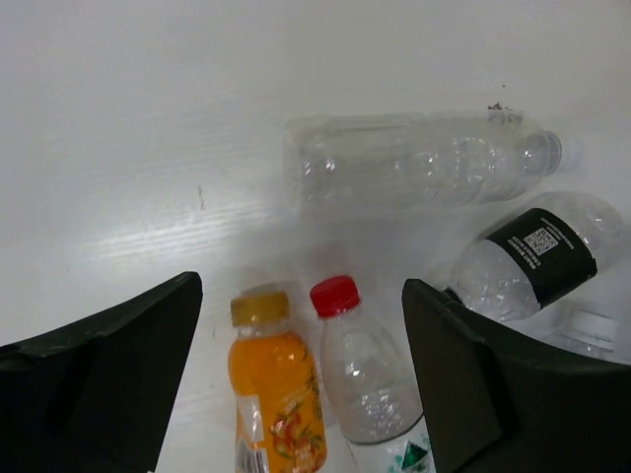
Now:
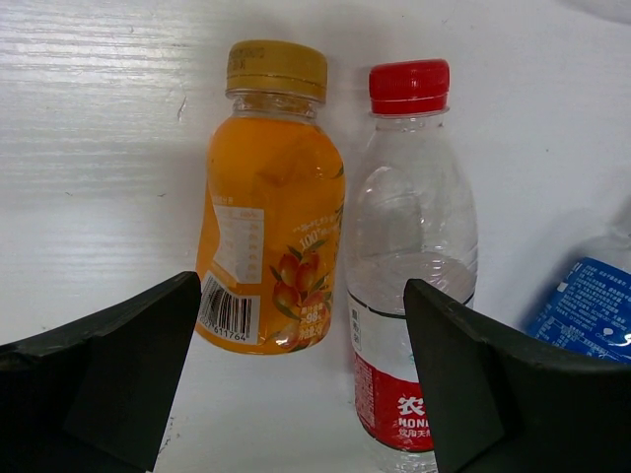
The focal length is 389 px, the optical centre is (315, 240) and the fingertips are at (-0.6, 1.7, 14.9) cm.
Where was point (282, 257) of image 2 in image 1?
[274, 421]
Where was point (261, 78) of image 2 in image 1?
[247, 318]
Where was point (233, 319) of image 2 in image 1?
[253, 466]
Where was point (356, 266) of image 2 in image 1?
[337, 411]
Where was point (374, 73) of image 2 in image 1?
[312, 294]
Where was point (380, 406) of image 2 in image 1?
out of view
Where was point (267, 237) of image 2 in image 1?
[263, 411]
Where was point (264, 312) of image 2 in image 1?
[270, 458]
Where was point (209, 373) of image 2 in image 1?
out of view
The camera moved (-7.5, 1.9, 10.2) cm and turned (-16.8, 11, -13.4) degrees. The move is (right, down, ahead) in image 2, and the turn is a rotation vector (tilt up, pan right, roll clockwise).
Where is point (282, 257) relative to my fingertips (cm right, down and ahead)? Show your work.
Same point in image 1: (274, 421)
Lens distortion: small
With the camera's turn undone = (274, 421) rotated by (16.8, -11, 13.4) degrees = (176, 279)
Disparity in x = 176 - 282 = -106 px
Pixels from centre = 176 - 315 = -139 px
Depth = (focal length × move right - pixels from centre × move ahead) / disparity = (389 × (-7.5) - (-139) × 10.2) / (-106) = (-2917.5 - (-1417.8)) / (-106) = -1499.7 / (-106) = 14.1 cm
Right of the camera = (x - centre x) × depth / focal length = (282 - 315) × 14.1 / 389 = -1.2 cm
Down from the camera = (y - centre y) × depth / focal length = (257 - 240) × 14.1 / 389 = 0.6 cm
Offset = (right, down, depth) - fingertips = (-1.2, 0.6, 14.1) - (-0.6, 1.7, 14.9) = (-0.6, -1.1, -0.8) cm
Between the fingers? maybe
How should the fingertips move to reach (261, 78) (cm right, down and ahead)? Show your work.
Same point in image 1: (247, 318)
Lens distortion: small
With the camera's turn undone = (247, 318) rotated by (16.8, -11, 13.4) degrees = (164, 177)
Disparity in y = 177 - 78 = 99 px
Pixels from centre = 177 - 240 = -63 px
Depth = (focal length × move down - pixels from centre × move ahead) / disparity = (389 × 1.9 - (-63) × 10.2) / 99 = (739.1 - (-642.6)) / 99 = 1381.7 / 99 = 14.0 cm
Right of the camera = (x - centre x) × depth / focal length = (261 - 315) × 14.0 / 389 = -1.9 cm
Down from the camera = (y - centre y) × depth / focal length = (78 - 240) × 14.0 / 389 = -5.8 cm
Offset = (right, down, depth) - fingertips = (-1.9, -5.8, 14.0) - (-0.6, 1.7, 14.9) = (-1.3, -7.5, -0.9) cm
Between the fingers? no
